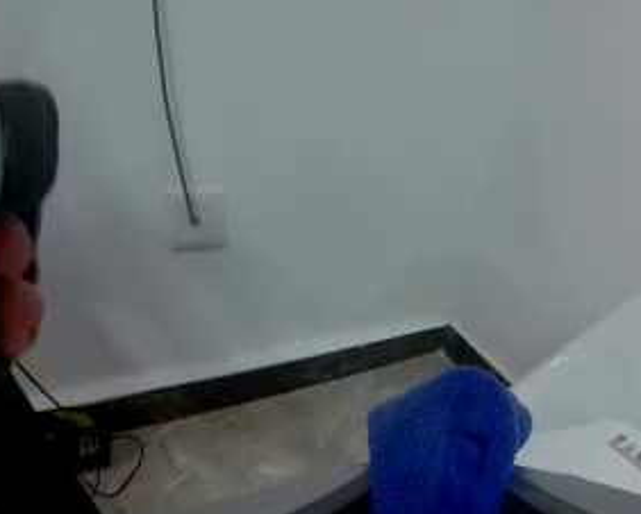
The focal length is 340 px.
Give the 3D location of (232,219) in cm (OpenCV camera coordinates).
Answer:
(-14.4, -6.1, 59.0)

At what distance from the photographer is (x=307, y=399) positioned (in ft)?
2.431

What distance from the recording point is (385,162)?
0.614 m

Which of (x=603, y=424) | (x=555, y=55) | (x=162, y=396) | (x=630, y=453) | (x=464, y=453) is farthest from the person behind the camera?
(x=162, y=396)

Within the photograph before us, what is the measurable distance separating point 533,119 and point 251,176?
0.536 m

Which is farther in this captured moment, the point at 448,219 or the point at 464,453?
the point at 448,219

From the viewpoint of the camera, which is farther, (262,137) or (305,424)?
(305,424)

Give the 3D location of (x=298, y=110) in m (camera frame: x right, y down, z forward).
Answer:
(-0.041, -0.227, 0.539)

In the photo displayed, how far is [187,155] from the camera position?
52.6 cm

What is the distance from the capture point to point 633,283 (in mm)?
398

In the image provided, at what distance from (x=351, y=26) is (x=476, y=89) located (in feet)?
0.876

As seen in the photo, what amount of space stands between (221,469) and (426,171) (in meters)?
0.683

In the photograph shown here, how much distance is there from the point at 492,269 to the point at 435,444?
2.393 ft

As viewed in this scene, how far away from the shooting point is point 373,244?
0.686 meters

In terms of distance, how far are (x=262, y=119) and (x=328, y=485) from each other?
53.3 cm

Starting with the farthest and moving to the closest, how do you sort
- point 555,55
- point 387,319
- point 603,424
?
point 387,319, point 555,55, point 603,424

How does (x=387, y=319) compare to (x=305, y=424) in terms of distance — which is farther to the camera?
(x=387, y=319)

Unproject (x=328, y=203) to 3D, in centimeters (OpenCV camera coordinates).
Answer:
(1.2, -9.5, 62.4)

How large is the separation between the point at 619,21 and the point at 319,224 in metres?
0.637

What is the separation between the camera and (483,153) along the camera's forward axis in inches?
25.75

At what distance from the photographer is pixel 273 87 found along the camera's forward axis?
515 millimetres

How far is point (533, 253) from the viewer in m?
0.601

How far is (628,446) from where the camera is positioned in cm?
13.7
